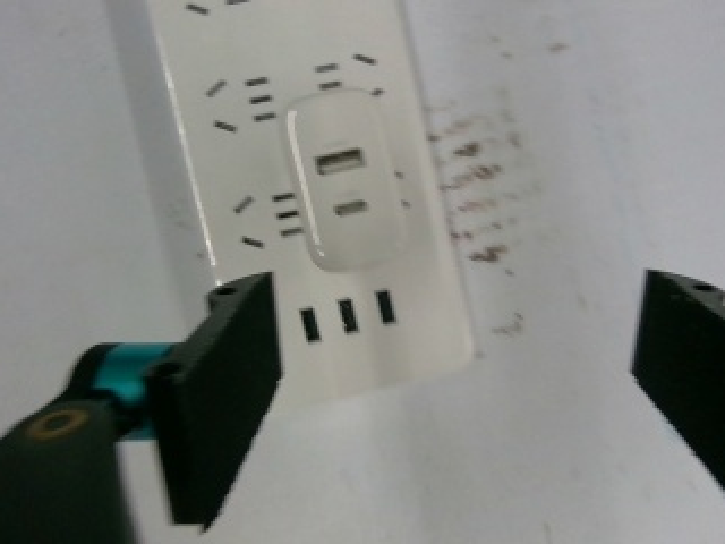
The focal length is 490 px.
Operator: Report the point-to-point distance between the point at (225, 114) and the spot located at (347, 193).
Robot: 5.1cm
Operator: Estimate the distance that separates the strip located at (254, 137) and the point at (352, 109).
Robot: roughly 3.6cm
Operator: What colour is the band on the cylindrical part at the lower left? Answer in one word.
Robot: Teal
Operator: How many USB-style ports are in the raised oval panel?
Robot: Two ports
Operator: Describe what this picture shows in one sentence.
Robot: A white power strip lies on a pale, marked surface between the dark jaws of a gripper.
